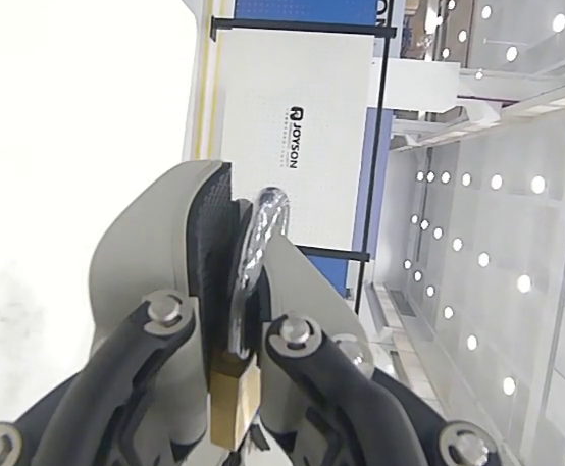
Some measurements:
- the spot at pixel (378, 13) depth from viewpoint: 3.0 m
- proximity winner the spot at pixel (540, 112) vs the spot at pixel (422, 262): the spot at pixel (540, 112)
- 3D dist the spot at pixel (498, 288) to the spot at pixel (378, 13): 5.2 m
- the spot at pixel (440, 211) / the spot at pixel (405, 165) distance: 0.9 m
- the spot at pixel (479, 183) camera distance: 7.5 m
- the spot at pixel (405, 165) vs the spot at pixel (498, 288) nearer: the spot at pixel (498, 288)
